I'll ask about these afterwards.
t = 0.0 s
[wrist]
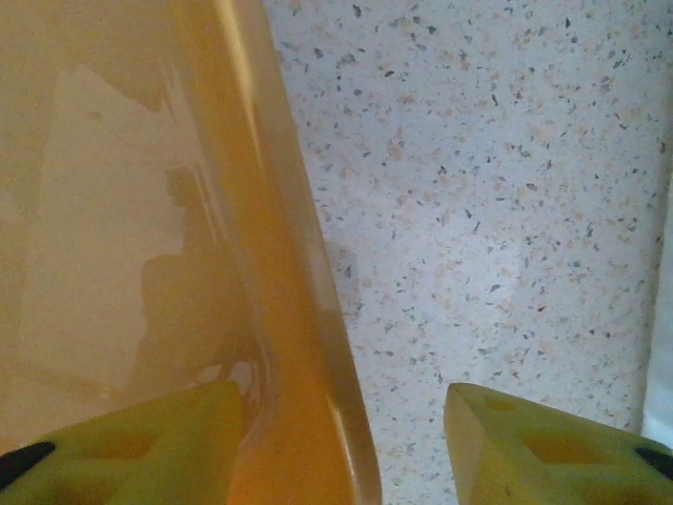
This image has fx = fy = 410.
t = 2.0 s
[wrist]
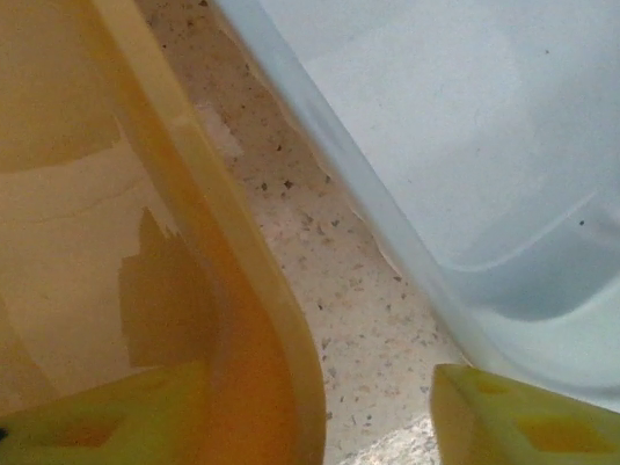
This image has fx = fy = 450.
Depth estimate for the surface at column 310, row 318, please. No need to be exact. About 0.15 meters.
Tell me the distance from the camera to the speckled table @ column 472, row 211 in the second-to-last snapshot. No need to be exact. About 0.14 meters.
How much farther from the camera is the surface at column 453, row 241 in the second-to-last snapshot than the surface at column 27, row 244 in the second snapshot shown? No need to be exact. 0.03 meters.
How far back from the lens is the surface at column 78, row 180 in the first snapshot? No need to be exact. About 0.10 meters.
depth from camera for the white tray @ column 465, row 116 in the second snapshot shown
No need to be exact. About 0.14 meters.
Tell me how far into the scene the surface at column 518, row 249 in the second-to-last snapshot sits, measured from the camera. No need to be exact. About 0.15 meters.
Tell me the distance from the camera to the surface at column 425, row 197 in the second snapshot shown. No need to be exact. About 0.14 meters.
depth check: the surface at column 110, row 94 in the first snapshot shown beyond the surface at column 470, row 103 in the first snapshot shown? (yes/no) No.
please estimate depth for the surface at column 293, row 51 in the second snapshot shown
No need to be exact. About 0.13 meters.
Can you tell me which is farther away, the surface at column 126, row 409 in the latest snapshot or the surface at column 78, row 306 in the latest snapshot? The surface at column 78, row 306 in the latest snapshot.
